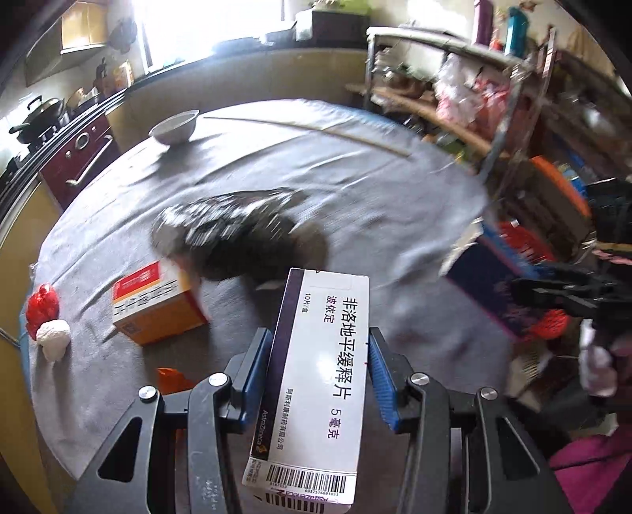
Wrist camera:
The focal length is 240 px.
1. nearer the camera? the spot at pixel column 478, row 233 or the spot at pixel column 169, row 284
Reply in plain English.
The spot at pixel column 478, row 233, it seems.
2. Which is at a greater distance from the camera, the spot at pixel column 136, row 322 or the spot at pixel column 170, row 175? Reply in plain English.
The spot at pixel column 170, row 175 lies farther out.
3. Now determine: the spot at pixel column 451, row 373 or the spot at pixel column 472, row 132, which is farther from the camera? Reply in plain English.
The spot at pixel column 472, row 132 is more distant.
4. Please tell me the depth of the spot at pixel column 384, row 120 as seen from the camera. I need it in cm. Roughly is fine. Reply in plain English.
47 cm from the camera.
